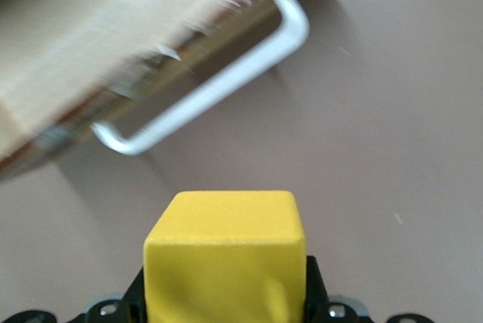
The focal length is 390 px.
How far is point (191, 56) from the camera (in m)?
0.270
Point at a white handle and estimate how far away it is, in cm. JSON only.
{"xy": [282, 44], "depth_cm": 25.4}
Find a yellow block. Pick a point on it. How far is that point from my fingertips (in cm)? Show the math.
Where the fingertips would meet: pixel (235, 276), depth ≈ 16.4 cm
Yellow block: pixel (225, 251), depth ≈ 11.9 cm
Forward = object depth - fingertip depth = 11.9 - 16.4 = -4.5 cm
Right of the fingertips ≈ 0.0 cm
Down from the fingertips ≈ -2.4 cm
Distance = sqrt(forward^2 + right^2 + down^2) = sqrt((-4.5)^2 + 0.0^2 + (-2.4)^2) = 5.1 cm
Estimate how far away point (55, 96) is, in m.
0.316
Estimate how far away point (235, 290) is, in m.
0.120
